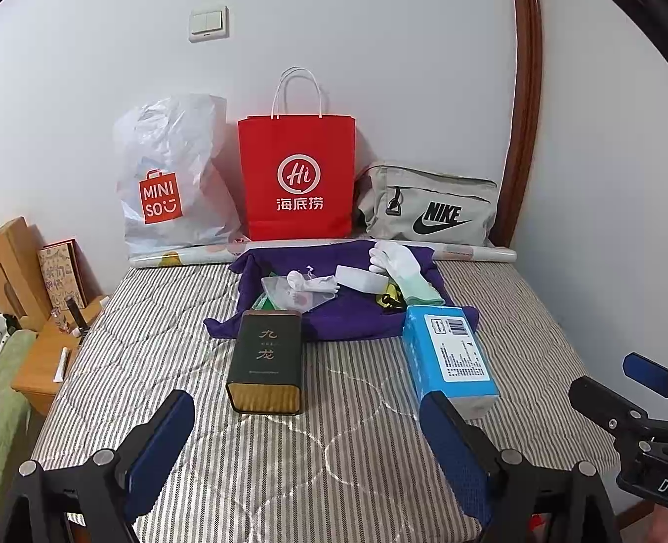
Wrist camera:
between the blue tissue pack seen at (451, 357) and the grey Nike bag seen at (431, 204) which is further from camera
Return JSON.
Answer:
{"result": "grey Nike bag"}
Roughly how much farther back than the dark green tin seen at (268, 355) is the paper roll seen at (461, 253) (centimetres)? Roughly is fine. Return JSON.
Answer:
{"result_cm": 32}
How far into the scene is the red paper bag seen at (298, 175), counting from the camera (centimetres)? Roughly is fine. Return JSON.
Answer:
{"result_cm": 59}
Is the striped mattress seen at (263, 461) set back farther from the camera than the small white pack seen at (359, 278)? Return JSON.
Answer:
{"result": false}
